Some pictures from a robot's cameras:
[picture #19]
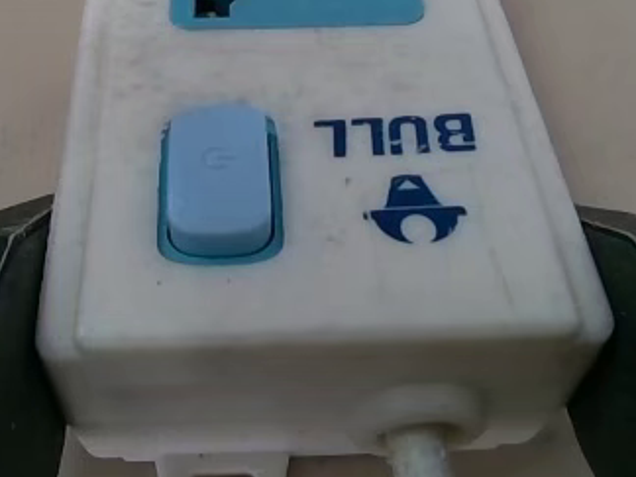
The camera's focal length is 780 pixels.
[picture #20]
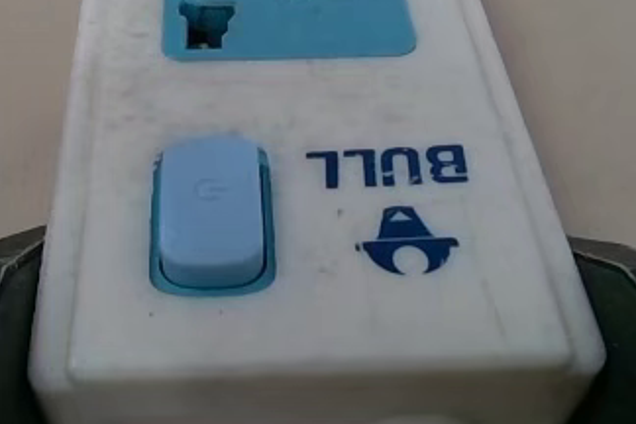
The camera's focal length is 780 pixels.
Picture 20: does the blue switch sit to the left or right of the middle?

Left

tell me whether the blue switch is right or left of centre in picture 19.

Left

